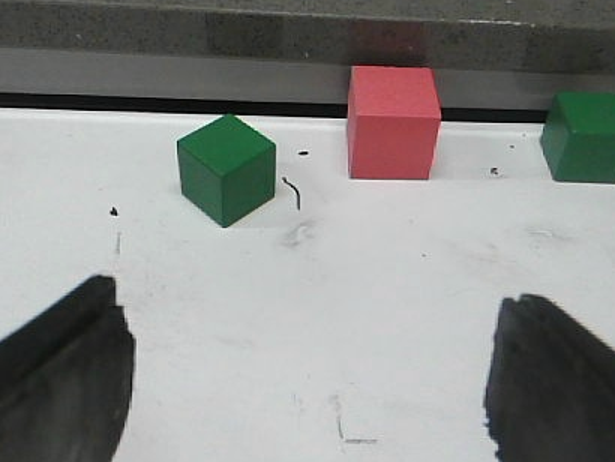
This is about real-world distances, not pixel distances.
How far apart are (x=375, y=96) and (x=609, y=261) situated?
0.191m

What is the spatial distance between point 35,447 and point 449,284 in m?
0.403

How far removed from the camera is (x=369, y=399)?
413 millimetres

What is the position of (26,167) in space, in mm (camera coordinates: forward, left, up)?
(527, 199, 46)

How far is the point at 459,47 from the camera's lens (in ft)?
1.741

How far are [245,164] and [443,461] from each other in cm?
21.1

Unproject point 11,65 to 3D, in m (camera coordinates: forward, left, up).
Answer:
(0.551, 0.222, 0.124)

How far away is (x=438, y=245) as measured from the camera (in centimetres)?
49.3

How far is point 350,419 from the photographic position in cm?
40.4

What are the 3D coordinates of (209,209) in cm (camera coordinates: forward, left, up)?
(49.4, 6.6, 1.5)

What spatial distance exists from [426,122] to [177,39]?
0.191 meters

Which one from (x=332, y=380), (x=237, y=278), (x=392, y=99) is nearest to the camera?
(x=332, y=380)

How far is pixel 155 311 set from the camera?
1.466ft

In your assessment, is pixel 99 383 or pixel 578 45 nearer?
pixel 99 383

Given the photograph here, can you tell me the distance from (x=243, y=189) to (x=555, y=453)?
1.309 ft

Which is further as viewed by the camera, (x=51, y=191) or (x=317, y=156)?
(x=317, y=156)

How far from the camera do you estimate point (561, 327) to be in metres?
0.100

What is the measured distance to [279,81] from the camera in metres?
0.559

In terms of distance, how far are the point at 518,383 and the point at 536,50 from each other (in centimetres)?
47.2

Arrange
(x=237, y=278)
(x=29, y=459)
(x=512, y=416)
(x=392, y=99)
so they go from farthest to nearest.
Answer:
1. (x=392, y=99)
2. (x=237, y=278)
3. (x=512, y=416)
4. (x=29, y=459)

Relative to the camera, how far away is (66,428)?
0.094 metres

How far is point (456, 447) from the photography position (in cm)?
39.6

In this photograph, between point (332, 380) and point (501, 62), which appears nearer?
point (332, 380)
